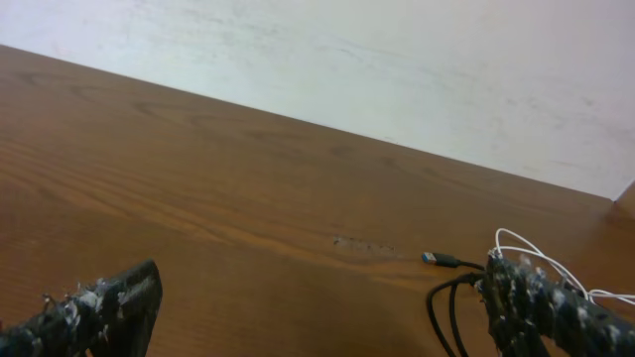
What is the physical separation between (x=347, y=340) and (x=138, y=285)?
0.732ft

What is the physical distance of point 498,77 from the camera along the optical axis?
0.533 metres

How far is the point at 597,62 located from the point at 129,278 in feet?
2.248

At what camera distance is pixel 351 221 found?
1.297 feet

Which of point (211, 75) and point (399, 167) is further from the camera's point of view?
point (211, 75)

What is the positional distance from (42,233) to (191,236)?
0.126 meters

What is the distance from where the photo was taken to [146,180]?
37.3 cm

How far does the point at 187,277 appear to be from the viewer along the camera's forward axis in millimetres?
281

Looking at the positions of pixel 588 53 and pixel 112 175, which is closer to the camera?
pixel 112 175

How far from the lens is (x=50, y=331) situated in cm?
6.0

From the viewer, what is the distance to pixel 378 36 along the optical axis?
521mm

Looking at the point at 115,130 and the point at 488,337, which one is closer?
the point at 488,337

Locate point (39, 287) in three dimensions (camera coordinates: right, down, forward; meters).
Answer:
(-0.211, 0.084, 0.244)

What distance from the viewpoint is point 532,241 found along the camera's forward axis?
44.5cm

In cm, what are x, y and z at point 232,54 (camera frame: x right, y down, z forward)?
(-14.3, -21.5, 56.1)

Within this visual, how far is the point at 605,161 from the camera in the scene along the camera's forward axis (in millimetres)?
587

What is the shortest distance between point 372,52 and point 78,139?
448 millimetres
